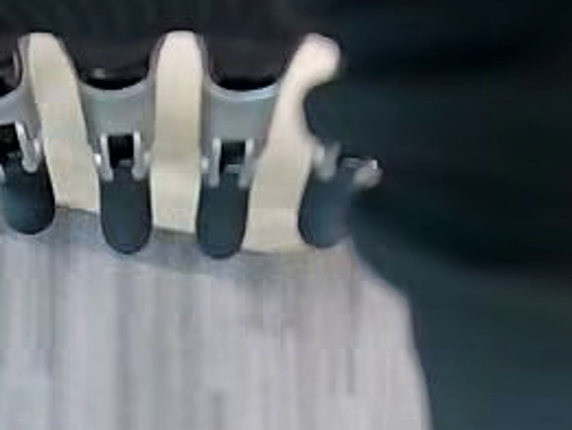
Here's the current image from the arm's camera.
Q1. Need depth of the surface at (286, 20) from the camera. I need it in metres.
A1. That's 0.06 metres.

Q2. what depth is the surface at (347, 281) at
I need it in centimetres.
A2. Roughly 150 centimetres.

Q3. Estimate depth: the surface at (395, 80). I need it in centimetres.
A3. Somewhere near 6 centimetres.

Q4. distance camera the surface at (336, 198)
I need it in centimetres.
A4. Around 13 centimetres.

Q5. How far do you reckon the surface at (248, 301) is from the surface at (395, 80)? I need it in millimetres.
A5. Close to 1142 millimetres.

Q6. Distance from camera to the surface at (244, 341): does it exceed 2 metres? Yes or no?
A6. No

